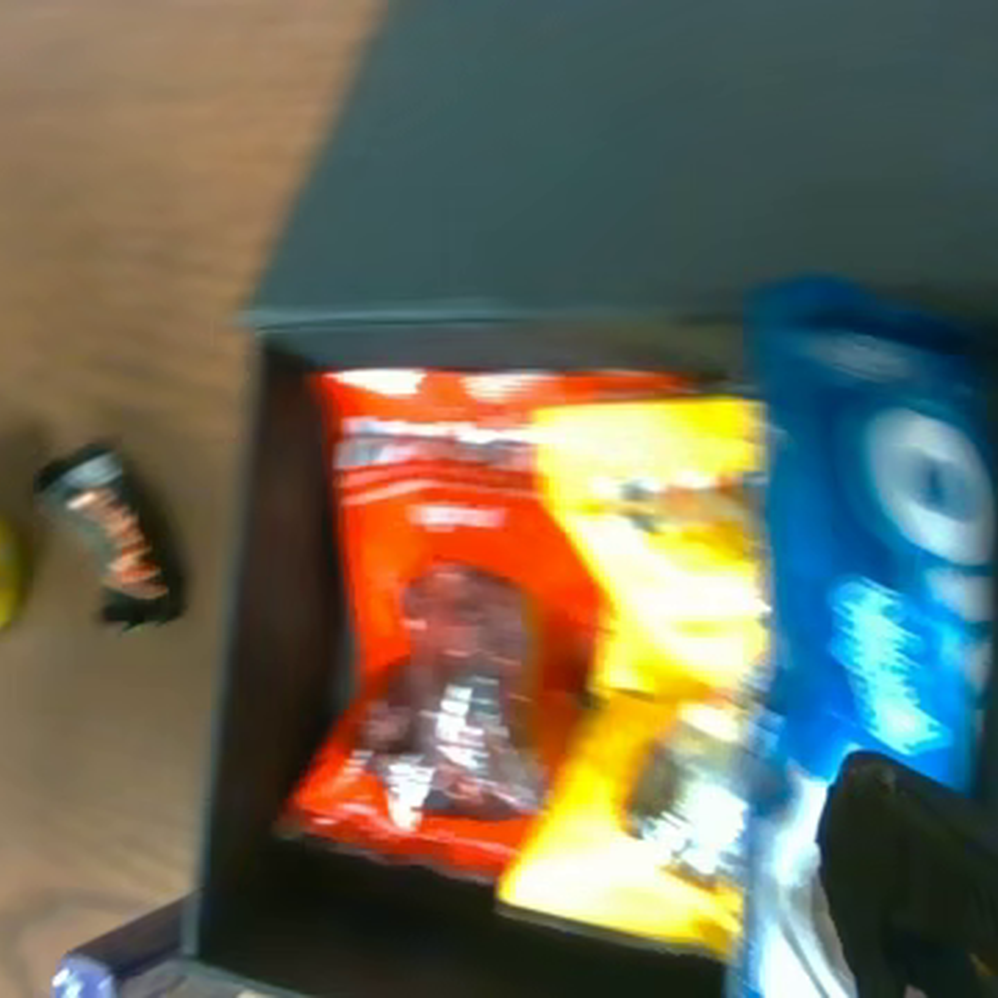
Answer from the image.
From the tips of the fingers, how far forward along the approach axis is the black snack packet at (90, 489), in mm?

About 251 millimetres along the axis.

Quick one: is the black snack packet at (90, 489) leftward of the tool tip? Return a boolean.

true

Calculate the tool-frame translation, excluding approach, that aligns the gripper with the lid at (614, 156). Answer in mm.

Aligning the claw with the lid at (614, 156) in the gripper's own frame takes 65 millimetres to the right and 53 millimetres up.

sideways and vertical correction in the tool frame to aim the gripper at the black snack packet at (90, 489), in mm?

Move 116 millimetres to the left and 74 millimetres down.

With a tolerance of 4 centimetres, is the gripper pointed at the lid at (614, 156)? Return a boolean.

false

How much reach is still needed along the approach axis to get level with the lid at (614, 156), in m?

The lid at (614, 156): 0.198 metres.

